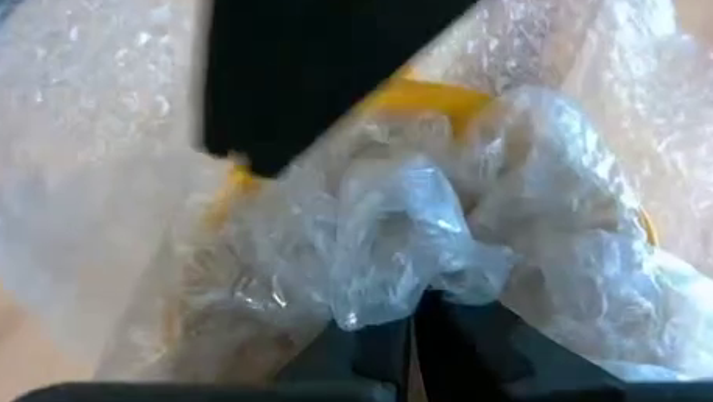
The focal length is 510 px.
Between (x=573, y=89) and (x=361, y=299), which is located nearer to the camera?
(x=361, y=299)

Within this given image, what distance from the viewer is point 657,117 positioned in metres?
0.176

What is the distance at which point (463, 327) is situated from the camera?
7.1 centimetres

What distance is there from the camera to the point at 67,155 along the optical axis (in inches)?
6.14

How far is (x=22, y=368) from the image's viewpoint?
0.470 ft

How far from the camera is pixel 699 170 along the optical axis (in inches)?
6.81

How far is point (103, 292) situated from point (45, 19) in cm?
9.0

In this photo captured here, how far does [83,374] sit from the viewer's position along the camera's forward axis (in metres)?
0.143

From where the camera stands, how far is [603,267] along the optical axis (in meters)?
0.105

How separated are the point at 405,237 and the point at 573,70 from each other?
120mm

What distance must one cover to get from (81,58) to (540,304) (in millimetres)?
155

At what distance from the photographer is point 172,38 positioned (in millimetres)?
165

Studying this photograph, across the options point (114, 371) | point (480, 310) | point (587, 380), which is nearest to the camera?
point (587, 380)

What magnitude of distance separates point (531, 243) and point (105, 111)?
5.22 inches

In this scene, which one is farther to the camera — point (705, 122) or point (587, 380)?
point (705, 122)

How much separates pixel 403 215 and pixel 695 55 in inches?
6.05

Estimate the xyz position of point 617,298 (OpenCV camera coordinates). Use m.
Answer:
(0.056, 0.021, 0.106)

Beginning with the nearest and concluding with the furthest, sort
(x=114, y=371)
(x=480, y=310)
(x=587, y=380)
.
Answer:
(x=587, y=380)
(x=480, y=310)
(x=114, y=371)

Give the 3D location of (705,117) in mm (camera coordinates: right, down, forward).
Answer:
(127, -30, 177)

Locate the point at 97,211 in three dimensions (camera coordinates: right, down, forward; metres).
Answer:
(-0.077, 0.003, 0.153)

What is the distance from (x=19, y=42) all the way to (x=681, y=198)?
0.225m

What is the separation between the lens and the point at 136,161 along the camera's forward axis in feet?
0.508
